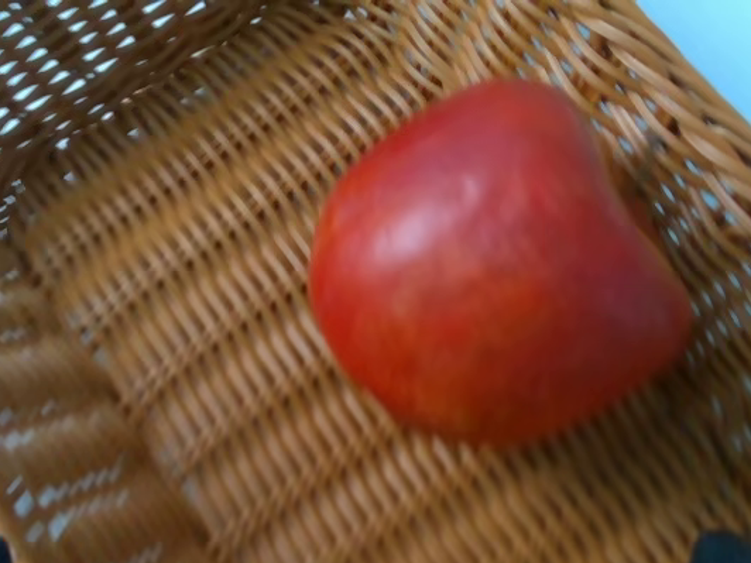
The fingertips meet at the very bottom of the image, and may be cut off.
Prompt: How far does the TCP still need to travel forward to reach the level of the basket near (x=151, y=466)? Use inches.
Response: around 4.6 inches

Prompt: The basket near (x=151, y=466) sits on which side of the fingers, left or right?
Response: left

